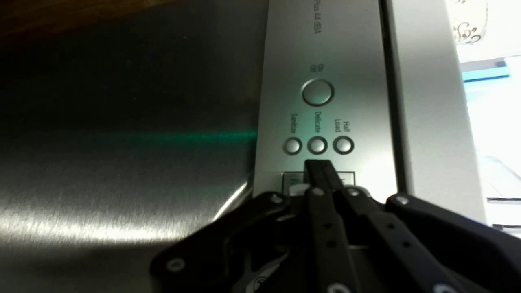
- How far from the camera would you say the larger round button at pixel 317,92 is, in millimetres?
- 215 millimeters
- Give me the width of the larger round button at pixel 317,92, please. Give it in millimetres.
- 22 millimeters
